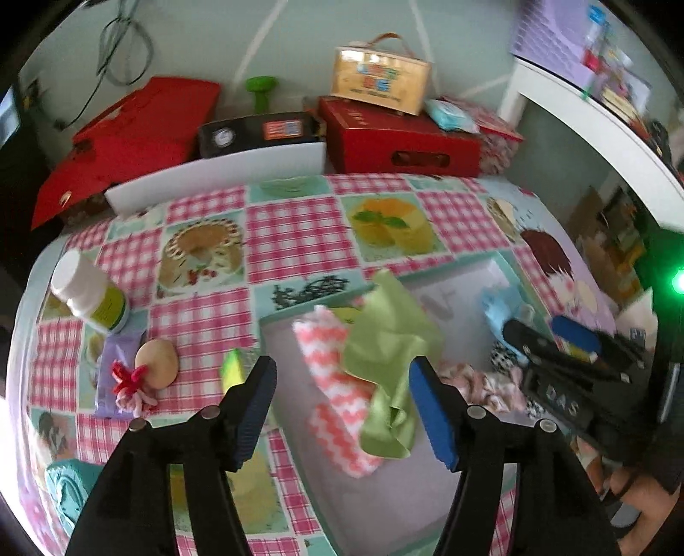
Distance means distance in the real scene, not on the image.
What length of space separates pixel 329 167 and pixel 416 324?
405mm

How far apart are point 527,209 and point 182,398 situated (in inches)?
23.78

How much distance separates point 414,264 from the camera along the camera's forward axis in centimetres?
30.1

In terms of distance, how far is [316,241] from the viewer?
305 millimetres

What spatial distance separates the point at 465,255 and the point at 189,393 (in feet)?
1.17

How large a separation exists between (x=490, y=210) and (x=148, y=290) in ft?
1.72

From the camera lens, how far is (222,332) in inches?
9.43

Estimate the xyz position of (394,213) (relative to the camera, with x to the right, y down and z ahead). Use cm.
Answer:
(7.4, -11.1, 34.3)

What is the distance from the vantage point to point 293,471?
0.587 ft

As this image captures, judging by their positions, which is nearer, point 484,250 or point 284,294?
point 284,294

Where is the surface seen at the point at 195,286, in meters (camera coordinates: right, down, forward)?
(-0.163, -0.008, 0.261)

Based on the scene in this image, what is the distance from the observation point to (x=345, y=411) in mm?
185

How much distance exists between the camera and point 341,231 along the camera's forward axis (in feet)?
1.04

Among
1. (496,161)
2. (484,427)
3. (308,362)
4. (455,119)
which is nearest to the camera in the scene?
(484,427)

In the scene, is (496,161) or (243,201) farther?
(496,161)

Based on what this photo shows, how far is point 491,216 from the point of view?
37.2 cm

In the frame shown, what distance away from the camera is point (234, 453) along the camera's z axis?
64mm

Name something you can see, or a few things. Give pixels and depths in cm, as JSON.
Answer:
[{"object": "green cloth", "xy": [391, 355], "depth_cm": 19.0}]
